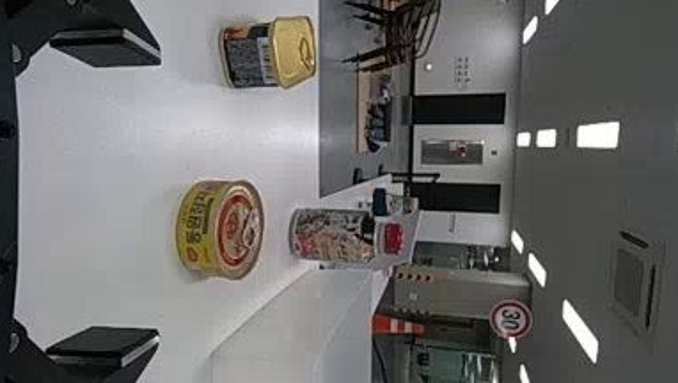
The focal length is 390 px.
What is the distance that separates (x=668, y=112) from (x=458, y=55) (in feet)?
23.739

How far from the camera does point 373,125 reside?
5.087 meters

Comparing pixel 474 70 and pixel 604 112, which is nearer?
pixel 604 112

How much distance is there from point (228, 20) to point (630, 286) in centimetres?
440.4

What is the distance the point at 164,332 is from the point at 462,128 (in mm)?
10446

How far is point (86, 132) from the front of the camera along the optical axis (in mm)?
200

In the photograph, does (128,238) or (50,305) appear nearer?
(50,305)

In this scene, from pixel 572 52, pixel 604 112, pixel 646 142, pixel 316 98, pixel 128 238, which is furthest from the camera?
pixel 572 52

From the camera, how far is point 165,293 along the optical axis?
261mm

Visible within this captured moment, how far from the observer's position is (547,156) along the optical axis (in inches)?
270.69

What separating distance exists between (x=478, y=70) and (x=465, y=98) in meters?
0.753

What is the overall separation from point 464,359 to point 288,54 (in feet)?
40.263

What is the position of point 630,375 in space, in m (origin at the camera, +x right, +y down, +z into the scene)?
(2.740, 1.727, 3.528)

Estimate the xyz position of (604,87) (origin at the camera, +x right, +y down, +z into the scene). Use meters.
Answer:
(3.157, -1.239, 4.529)

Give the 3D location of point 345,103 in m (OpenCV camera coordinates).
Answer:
(0.068, -0.962, 4.220)

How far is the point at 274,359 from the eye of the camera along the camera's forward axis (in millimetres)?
299

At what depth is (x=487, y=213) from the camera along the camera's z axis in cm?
1009.0

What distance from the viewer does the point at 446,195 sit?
1030.0 centimetres

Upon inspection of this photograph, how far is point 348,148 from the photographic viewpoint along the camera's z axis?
174.37 inches

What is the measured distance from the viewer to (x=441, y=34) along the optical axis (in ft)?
32.508

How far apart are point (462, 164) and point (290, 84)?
406.62 inches

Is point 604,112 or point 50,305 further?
point 604,112

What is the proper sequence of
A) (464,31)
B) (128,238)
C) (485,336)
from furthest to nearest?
(485,336)
(464,31)
(128,238)
